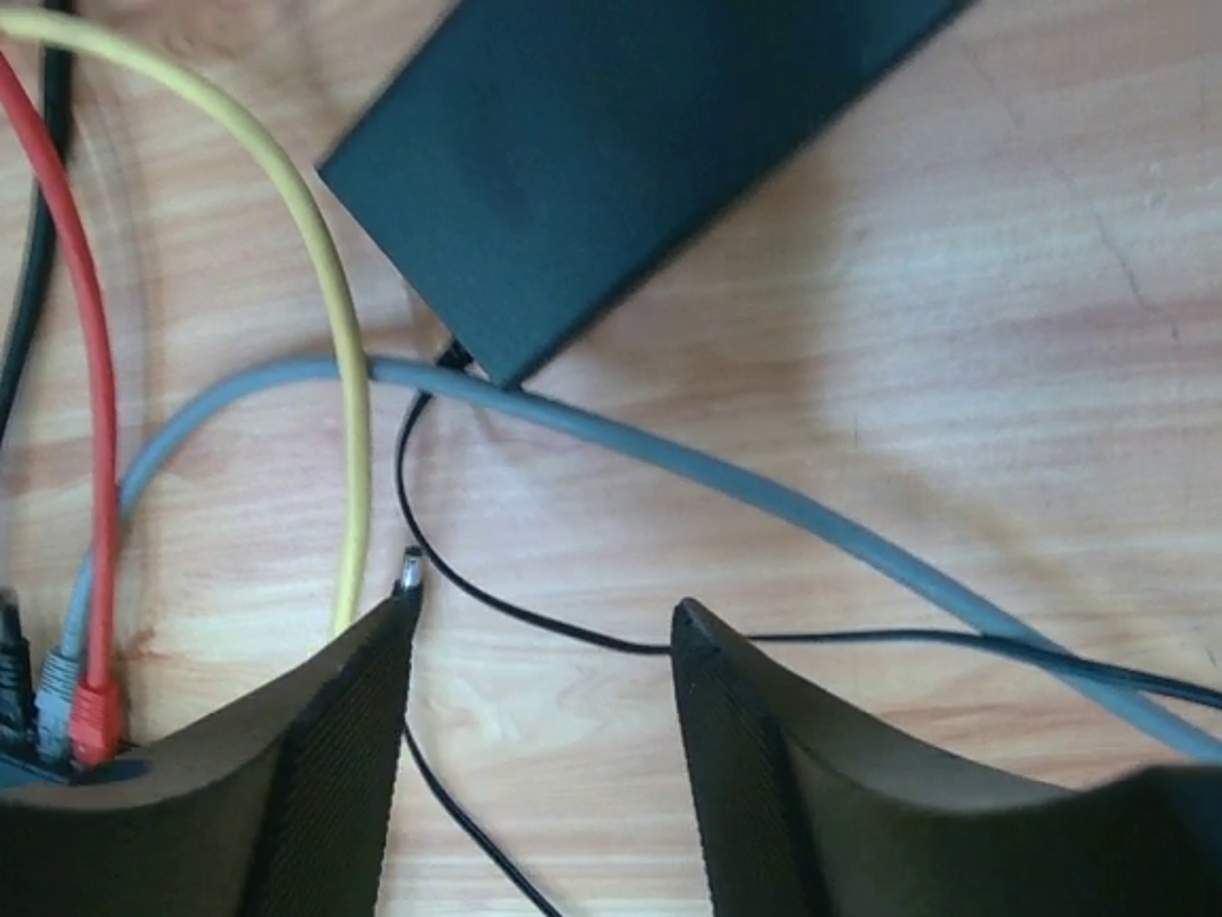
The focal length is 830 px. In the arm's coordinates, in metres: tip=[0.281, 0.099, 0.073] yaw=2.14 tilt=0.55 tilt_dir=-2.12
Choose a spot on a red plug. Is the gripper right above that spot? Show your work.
Red plug: at (96, 716)
Going straight down, the gripper lands at: (606, 502)
Offset right in the image ≈ -0.156 m
Offset up in the image ≈ -0.081 m
Image right, in the arm's axes = (cos(yaw), sin(yaw)) = (cos(2.14), sin(2.14)) = (-0.539, 0.842)
Image up, in the arm's axes = (-sin(yaw), cos(yaw)) = (-0.842, -0.539)
Move = offset right * image right + offset up * image up = -0.156 * (-0.539, 0.842) + (-0.081) * (-0.842, -0.539) = (0.152, -0.088) m
Goal = tip + move = (0.281, 0.099) + (0.152, -0.088) = (0.433, 0.011) m
Length of the move = sqrt(0.152^2 + (-0.088)^2) = 0.176 m
Lined up (within 0.02 m)? 0.176 >= 0.02, so no
